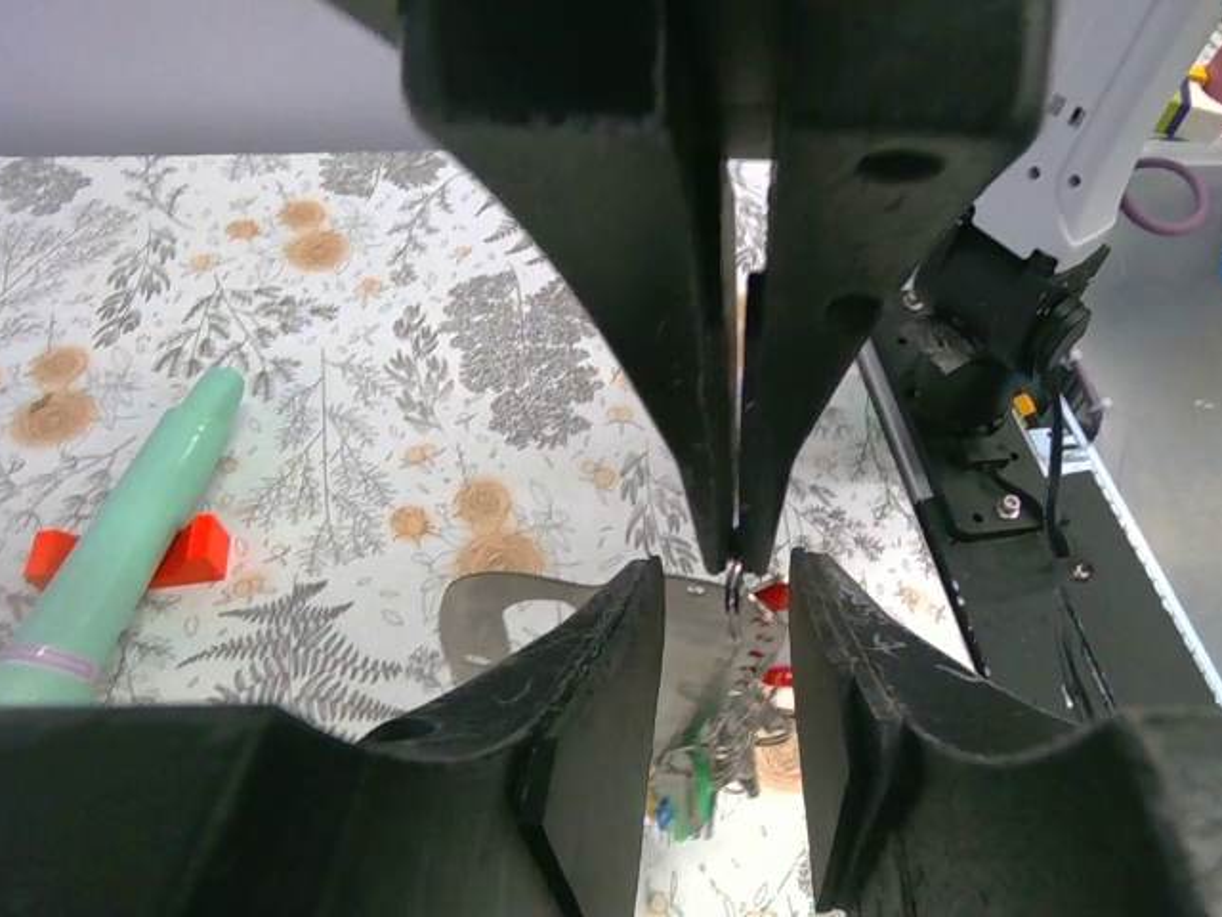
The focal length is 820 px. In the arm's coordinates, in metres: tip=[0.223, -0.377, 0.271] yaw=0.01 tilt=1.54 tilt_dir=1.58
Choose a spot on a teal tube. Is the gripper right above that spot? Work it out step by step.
Teal tube: pixel (42, 669)
Going straight down, the gripper lands at: (723, 570)
Error right in the picture: about -0.263 m
Error up in the picture: about 0.063 m (measured in the arm's xy plane; from this camera angle, the point appears below the landing spot)
Picture right, in the arm's axes = (cos(yaw), sin(yaw)) = (cos(0.01), sin(0.01)) = (1.000, 0.010)
Picture up, in the arm's axes = (-sin(yaw), cos(yaw)) = (-0.010, 1.000)
Move = error right * picture right + error up * picture up = -0.263 * (1.000, 0.010) + 0.063 * (-0.010, 1.000) = (-0.264, 0.060) m
Target = tip + move = (0.223, -0.377) + (-0.264, 0.060) = (-0.041, -0.317) m
Distance to move = sqrt((-0.264)^2 + 0.060^2) = 0.271 m
Lined up (within 0.02 m)? 0.271 >= 0.02, so no
